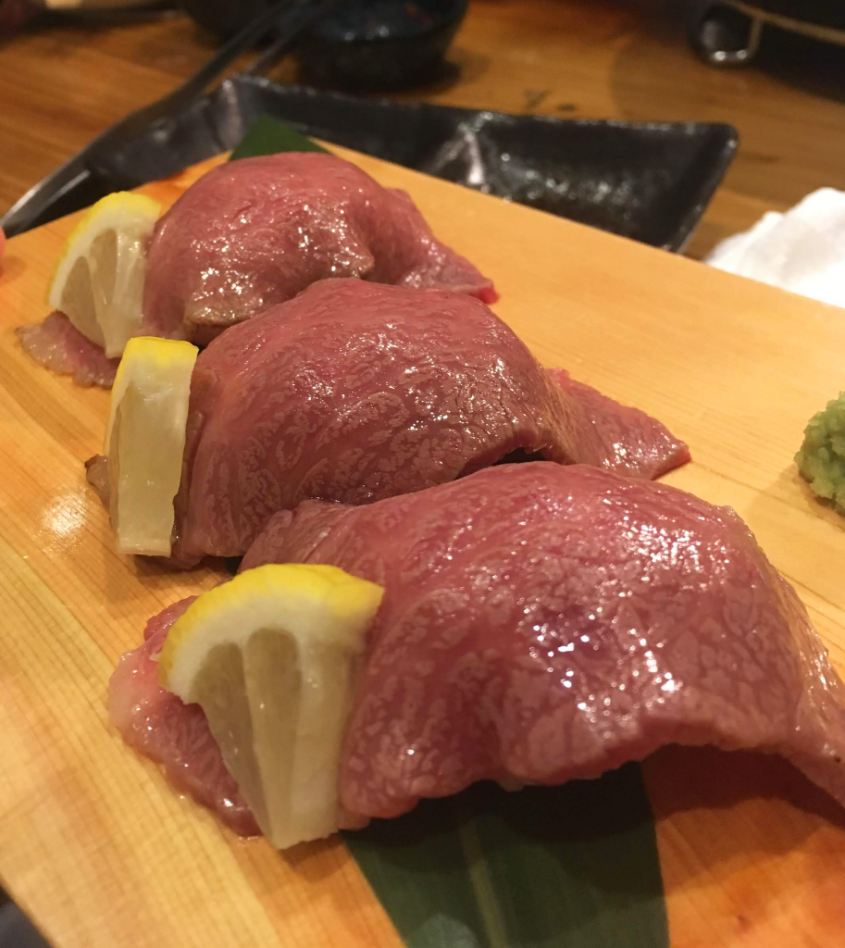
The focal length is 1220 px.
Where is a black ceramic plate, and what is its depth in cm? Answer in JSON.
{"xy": [520, 153], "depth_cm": 29.0}
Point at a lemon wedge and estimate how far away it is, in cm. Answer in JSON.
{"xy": [278, 685], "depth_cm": 14.9}
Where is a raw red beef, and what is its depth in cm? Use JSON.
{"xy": [378, 408], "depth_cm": 16.9}
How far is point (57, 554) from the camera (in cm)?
18.4
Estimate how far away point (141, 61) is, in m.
0.381
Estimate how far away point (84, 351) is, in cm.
21.6
